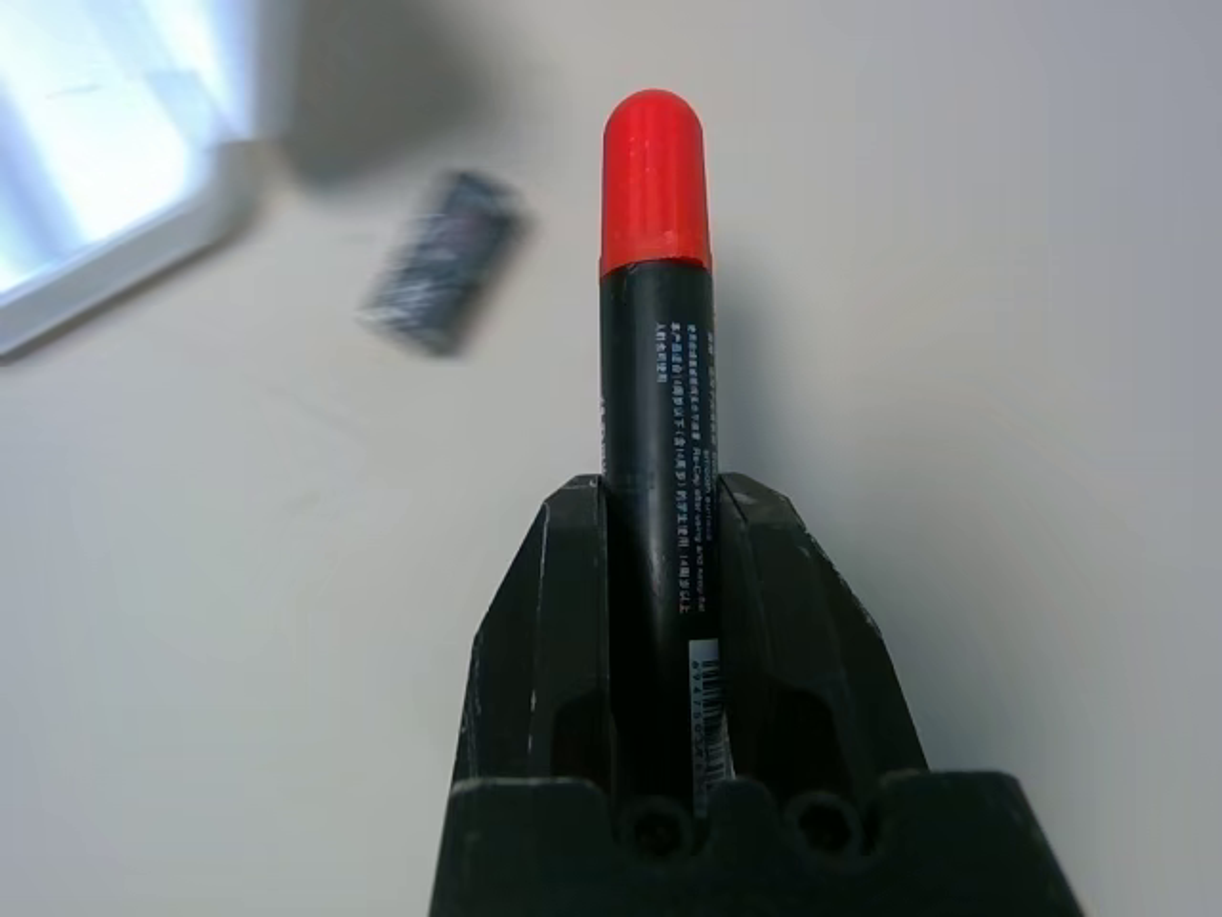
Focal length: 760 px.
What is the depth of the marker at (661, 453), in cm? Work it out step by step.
Actual size ≈ 1.6 cm
Endpoints: (603, 455), (714, 452)
Apparent size = √((714 − 603)² + (455 − 452)²) = 111 px
Depth = focal length × actual size ÷ apparent size = 760 × 1.6 ÷ 111 = 11.0 cm
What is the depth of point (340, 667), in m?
0.174
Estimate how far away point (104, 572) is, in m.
0.175
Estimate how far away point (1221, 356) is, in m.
0.194
